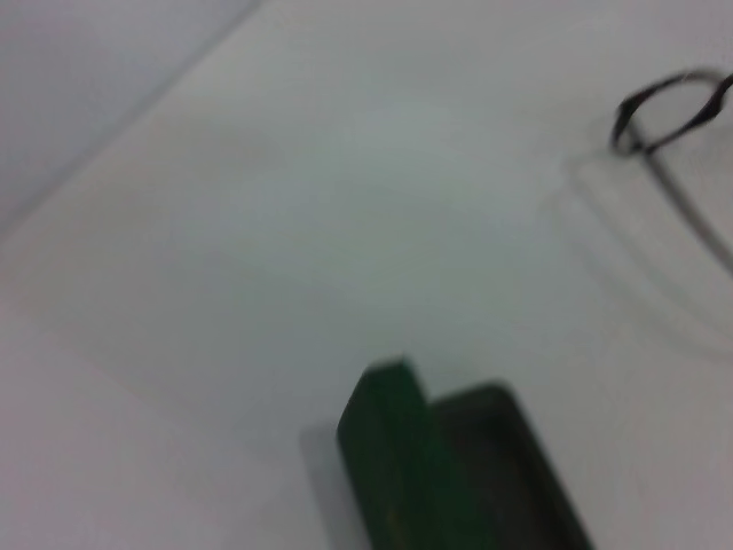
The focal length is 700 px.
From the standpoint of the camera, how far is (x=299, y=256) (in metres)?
0.36

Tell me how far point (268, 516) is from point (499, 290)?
0.499ft

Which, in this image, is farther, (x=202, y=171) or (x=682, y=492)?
(x=202, y=171)

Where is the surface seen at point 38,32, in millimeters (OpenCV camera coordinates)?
(-150, -115, 330)

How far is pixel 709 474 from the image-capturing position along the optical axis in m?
0.30

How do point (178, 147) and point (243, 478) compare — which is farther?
point (178, 147)

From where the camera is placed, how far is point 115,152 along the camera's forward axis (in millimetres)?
403

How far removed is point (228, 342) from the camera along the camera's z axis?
13.20 inches

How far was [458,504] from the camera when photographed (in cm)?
21.9

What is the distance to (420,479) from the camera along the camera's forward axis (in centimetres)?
22.5

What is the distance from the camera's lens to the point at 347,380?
1.057 ft

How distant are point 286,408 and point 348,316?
54 mm

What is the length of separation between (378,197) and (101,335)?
6.23 inches

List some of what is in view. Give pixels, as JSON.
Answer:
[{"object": "glasses", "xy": [664, 116]}, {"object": "case", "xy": [458, 470]}]

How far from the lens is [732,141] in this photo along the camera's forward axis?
39.5 centimetres

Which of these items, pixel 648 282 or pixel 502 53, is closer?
pixel 648 282

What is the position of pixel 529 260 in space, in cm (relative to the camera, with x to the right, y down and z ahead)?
(8.7, -0.9, 35.6)

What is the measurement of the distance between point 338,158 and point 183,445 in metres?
0.18
